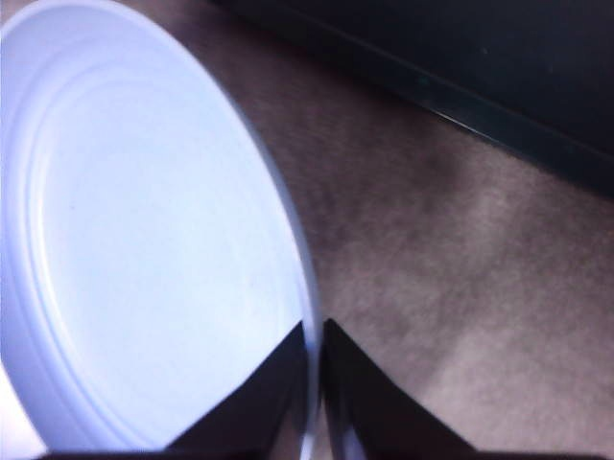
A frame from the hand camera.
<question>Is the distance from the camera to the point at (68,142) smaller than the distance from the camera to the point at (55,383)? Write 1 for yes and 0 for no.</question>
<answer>1</answer>
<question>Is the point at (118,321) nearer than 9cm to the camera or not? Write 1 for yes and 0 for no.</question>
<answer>0</answer>
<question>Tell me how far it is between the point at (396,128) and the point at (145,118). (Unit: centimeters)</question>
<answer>8.7cm</answer>
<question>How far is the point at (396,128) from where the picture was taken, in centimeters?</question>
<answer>15.6cm</answer>
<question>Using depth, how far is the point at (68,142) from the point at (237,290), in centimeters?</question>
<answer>9.6cm</answer>
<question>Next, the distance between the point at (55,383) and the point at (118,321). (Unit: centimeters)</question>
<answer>5.4cm</answer>
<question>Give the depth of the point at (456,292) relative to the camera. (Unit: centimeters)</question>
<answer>15.2cm</answer>
